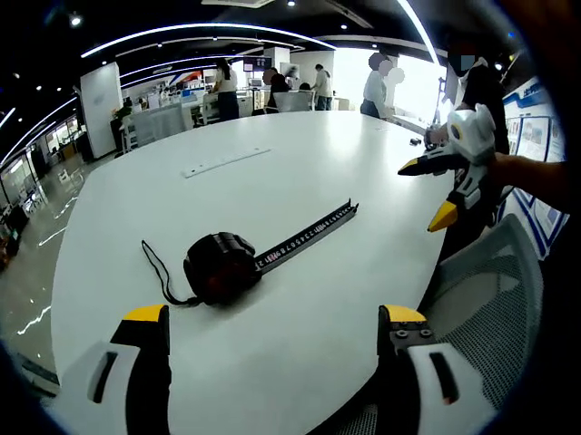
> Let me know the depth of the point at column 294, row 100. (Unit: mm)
1474
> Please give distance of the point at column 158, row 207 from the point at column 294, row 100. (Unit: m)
1.572
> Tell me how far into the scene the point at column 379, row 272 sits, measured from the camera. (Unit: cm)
26.7
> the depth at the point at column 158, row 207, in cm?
37.4
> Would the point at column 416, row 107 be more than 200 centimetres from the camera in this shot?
Yes
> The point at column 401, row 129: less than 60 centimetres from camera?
No
